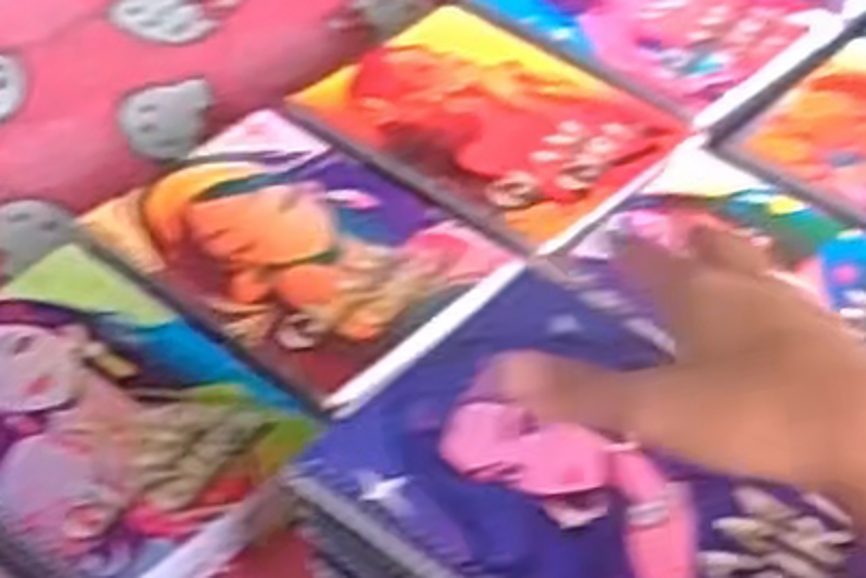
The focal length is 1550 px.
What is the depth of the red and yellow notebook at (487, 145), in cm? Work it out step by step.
Opposite edges: (289, 99), (686, 138)
True size ≈ 23.6 cm
Size in the image = √((686 − 289)² + (138 − 99)²) = 399 px
Depth = focal length × true size ÷ size in the image = 1550 × 23.6 ÷ 399 = 91.7 cm
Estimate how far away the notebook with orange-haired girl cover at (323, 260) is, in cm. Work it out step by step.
Opposite edges: (78, 223), (517, 266)
True size ≈ 24.1 cm
Size in the image = √((517 − 78)² + (266 − 223)²) = 441 px
Depth = focal length × true size ÷ size in the image = 1550 × 24.1 ÷ 441 = 84.7 cm
